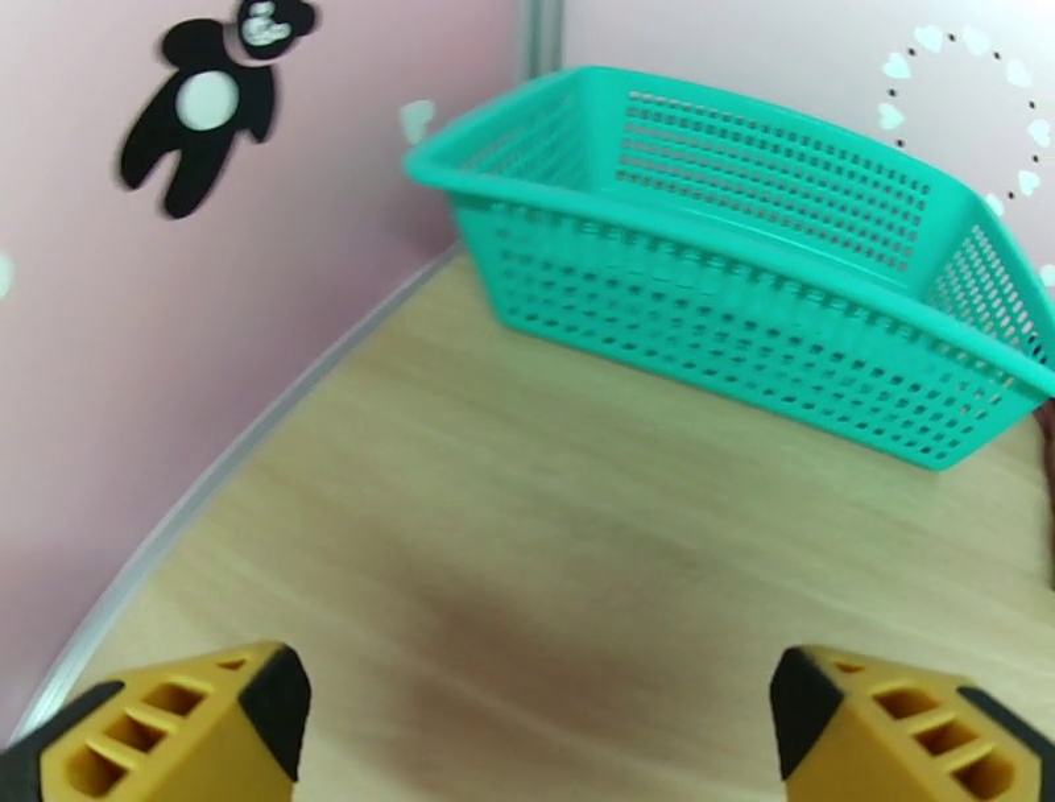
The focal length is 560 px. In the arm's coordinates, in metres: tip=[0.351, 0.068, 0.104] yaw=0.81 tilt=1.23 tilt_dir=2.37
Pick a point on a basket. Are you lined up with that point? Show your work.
Basket: at (727, 243)
Where the gripper would land if it went straight down: (530, 753)
Gap right in the image ≈ 0.068 m
Gap up in the image ≈ 0.143 m
Image right, in the arm's axes = (cos(yaw), sin(yaw)) = (cos(0.81), sin(0.81)) = (0.689, 0.724)
Image up, in the arm's axes = (-sin(yaw), cos(yaw)) = (-0.724, 0.689)
Move = gap right * image right + gap up * image up = 0.068 * (0.689, 0.724) + 0.143 * (-0.724, 0.689) = (-0.057, 0.148) m
Goal = tip + move = (0.351, 0.068) + (-0.057, 0.148) = (0.294, 0.216) m
Distance to move = sqrt((-0.057)^2 + 0.148^2) = 0.159 m
Lined up (within 0.02 m)? 0.159 >= 0.02, so no
